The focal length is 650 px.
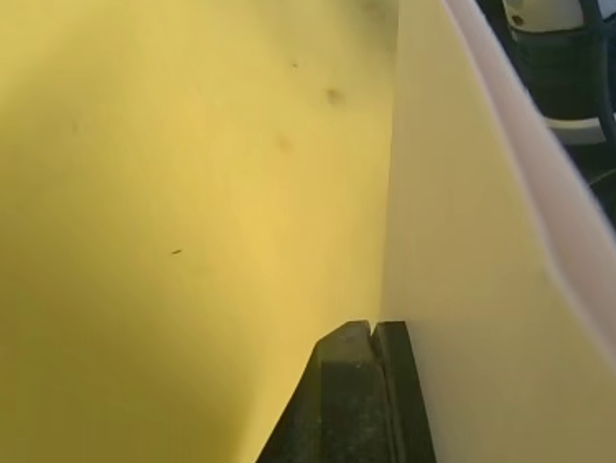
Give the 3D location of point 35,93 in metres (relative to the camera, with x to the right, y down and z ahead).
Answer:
(-0.055, -0.028, 0.135)

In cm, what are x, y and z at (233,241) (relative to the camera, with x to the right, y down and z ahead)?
(-1.8, 0.3, 15.9)

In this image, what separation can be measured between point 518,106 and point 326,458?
0.038 metres

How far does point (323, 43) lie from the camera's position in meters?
0.237

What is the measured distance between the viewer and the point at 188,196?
0.154 m

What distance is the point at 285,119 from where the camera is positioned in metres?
0.201

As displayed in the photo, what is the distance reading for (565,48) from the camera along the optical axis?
25.2 cm

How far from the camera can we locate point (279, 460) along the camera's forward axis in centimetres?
6.5

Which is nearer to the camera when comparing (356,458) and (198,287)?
(356,458)

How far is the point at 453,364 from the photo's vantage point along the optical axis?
0.059m

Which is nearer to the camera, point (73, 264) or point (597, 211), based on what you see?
point (597, 211)

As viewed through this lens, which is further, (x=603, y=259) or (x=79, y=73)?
(x=79, y=73)

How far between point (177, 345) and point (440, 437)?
84 millimetres

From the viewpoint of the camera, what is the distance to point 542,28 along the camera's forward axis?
0.252 meters

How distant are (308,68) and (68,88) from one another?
99mm

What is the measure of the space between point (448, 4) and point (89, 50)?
0.328ft

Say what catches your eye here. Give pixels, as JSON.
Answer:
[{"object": "matchbox", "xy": [514, 305]}]

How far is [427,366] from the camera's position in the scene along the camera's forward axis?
6.6 cm
